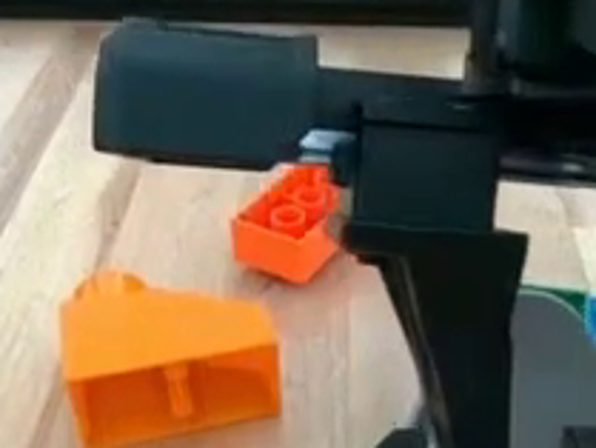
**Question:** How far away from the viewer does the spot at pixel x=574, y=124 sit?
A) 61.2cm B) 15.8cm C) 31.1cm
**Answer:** B)

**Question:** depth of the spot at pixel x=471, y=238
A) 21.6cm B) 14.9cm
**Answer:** B)

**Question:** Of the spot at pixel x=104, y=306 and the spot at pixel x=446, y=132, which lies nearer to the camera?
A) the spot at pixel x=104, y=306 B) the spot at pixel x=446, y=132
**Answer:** B)

